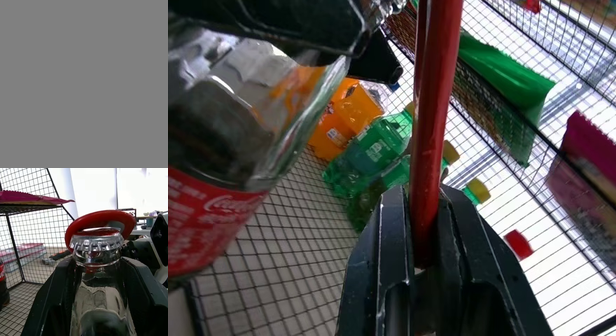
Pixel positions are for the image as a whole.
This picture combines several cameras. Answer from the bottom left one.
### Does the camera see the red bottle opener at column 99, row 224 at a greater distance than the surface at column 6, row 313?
no

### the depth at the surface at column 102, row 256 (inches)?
3.1 in

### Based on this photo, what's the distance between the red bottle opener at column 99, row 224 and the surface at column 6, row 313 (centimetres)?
32.0 cm

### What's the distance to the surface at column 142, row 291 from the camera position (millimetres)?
63 mm

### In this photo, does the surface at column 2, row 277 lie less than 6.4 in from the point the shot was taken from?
no

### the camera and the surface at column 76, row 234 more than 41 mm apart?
yes

